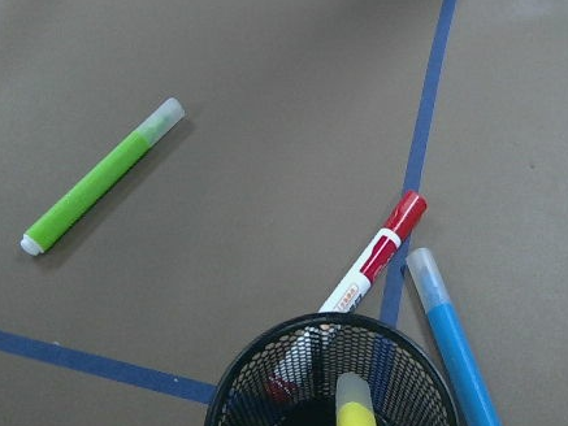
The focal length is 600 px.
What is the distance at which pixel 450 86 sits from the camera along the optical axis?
0.42 metres

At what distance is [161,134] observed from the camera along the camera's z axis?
16.10 inches

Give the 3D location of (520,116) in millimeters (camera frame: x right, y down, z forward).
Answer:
(161, -66, 401)

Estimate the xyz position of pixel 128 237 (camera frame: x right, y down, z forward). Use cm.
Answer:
(-9.3, 1.4, 37.0)

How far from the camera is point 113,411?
0.31m

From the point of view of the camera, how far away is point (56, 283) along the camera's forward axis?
0.36 m

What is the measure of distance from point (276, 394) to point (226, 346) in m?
0.06

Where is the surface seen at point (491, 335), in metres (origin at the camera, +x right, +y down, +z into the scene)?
(0.112, 0.066, 0.321)

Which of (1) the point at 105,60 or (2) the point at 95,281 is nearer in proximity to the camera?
(2) the point at 95,281

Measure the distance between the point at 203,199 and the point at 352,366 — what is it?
162 millimetres

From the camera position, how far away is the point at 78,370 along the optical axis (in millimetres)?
327

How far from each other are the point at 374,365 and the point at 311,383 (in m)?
0.04

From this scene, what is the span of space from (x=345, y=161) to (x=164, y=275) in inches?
5.26

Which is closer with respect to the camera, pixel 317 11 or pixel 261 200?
pixel 261 200

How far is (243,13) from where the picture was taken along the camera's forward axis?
18.71 inches

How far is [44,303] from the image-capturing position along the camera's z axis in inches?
13.78

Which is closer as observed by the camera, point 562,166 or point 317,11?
point 562,166

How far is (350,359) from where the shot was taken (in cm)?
25.7

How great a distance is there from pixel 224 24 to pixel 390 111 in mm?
154

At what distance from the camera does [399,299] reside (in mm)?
336

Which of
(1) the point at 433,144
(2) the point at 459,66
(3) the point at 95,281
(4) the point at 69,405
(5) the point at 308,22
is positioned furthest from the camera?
(5) the point at 308,22

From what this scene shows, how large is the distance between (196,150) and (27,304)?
5.40 inches

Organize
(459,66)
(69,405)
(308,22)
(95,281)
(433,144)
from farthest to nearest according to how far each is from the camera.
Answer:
(308,22) > (459,66) > (433,144) > (95,281) > (69,405)
